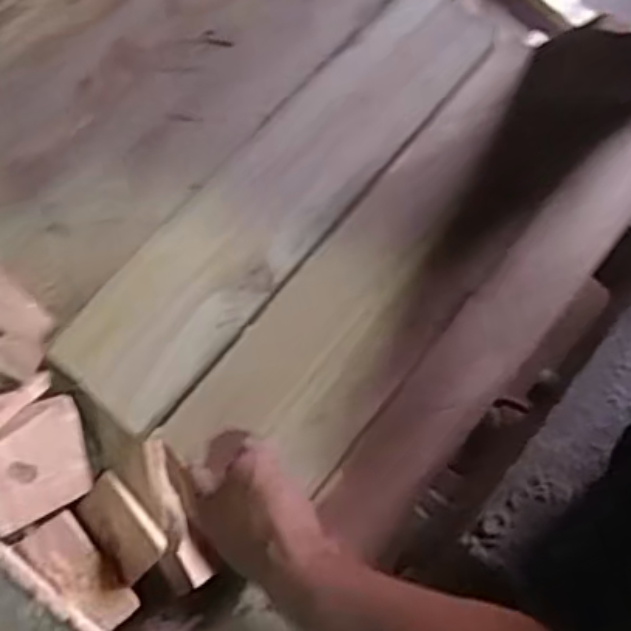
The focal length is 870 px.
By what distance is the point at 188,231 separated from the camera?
677mm

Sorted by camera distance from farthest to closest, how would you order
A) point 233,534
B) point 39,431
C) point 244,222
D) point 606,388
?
point 39,431
point 244,222
point 606,388
point 233,534

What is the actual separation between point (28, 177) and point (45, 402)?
2.057 feet

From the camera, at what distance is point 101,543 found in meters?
1.27

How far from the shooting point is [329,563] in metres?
0.48

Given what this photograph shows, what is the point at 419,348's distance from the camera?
66.0cm

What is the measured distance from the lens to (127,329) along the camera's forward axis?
0.66 metres

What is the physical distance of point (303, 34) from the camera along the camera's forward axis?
718mm

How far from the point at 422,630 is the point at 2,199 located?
0.47 m

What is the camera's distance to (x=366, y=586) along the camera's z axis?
1.471ft

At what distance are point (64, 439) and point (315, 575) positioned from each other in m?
0.86

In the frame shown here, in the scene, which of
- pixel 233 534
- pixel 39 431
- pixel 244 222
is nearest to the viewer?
pixel 233 534

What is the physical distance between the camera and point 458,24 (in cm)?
71.3

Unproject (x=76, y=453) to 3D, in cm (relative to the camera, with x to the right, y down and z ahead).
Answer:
(-34.4, 19.9, 125.4)

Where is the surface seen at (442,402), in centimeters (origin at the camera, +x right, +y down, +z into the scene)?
(9.5, 6.5, 65.3)

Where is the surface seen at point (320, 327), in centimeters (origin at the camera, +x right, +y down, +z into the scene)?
(0.3, 0.9, 66.2)

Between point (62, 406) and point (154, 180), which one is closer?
point (154, 180)

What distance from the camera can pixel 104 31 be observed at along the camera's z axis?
0.72m

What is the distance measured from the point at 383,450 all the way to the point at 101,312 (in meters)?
0.23

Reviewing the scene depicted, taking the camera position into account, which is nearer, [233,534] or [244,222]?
[233,534]

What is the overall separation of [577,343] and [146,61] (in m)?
0.42

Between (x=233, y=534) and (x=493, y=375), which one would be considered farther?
(x=493, y=375)

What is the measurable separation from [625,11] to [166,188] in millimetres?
1067
